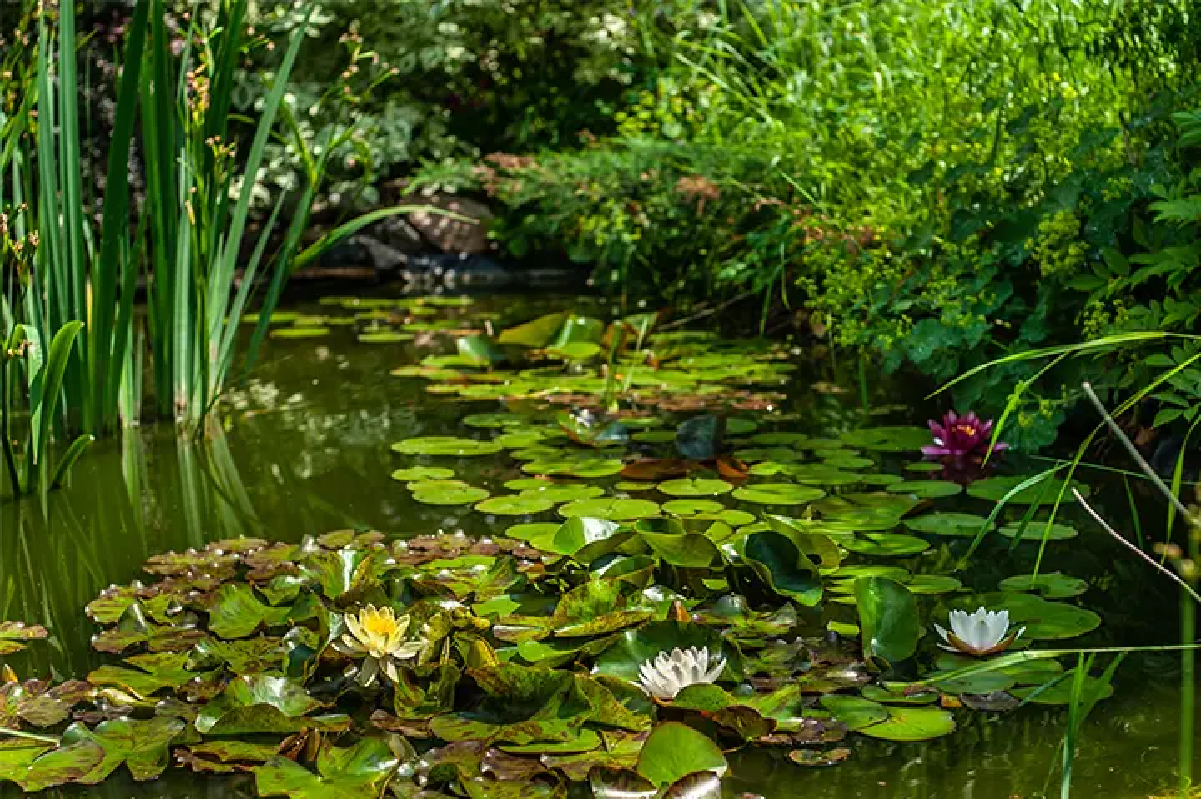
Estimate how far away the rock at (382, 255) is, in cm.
645.3
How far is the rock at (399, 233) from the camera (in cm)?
653.1
